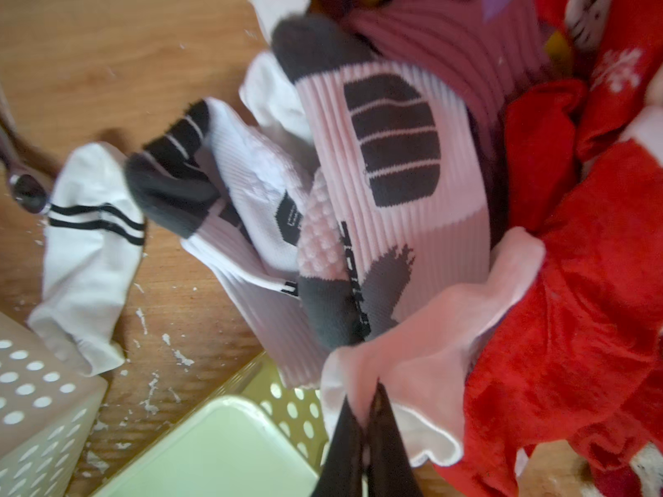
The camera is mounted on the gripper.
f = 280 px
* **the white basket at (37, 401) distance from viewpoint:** 7.7 in
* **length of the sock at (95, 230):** 6.5 in
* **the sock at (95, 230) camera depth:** 8.5 in
